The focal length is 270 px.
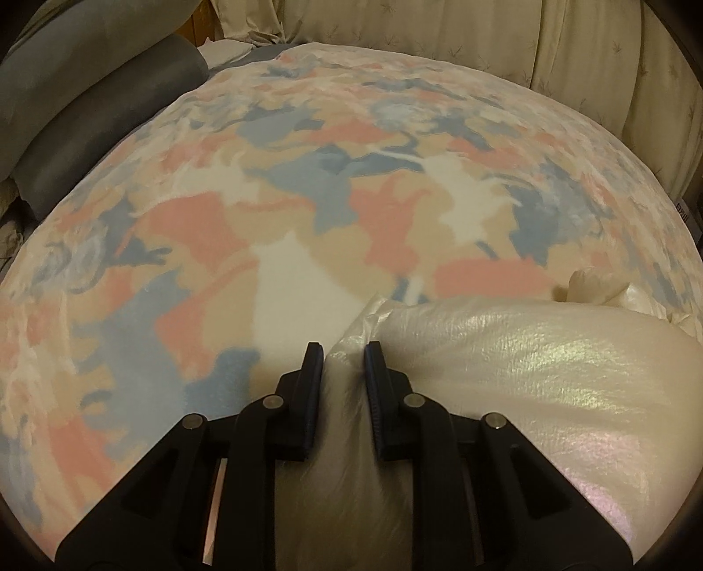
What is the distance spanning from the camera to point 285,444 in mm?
63

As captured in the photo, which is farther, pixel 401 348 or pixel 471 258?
pixel 471 258

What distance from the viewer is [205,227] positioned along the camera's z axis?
0.738 ft

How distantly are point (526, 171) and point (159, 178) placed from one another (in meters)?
0.501

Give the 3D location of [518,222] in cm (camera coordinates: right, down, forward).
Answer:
(17.9, -6.4, 24.0)

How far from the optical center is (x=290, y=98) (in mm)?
406

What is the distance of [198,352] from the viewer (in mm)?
160

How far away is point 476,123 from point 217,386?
0.511m

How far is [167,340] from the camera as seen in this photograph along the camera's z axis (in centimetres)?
16.3

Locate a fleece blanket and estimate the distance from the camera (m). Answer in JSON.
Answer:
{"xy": [351, 197], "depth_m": 0.247}

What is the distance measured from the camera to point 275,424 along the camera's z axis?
6.9 centimetres

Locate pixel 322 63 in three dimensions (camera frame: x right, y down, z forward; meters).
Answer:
(-0.073, -0.617, 0.575)

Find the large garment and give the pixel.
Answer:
(527, 374)

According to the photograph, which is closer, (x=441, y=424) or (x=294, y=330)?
(x=441, y=424)

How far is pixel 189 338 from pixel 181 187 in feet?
0.651

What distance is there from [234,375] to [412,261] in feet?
0.503

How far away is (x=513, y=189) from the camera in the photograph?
10.64 inches

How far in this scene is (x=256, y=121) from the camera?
13.74 inches

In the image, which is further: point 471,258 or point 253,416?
point 471,258
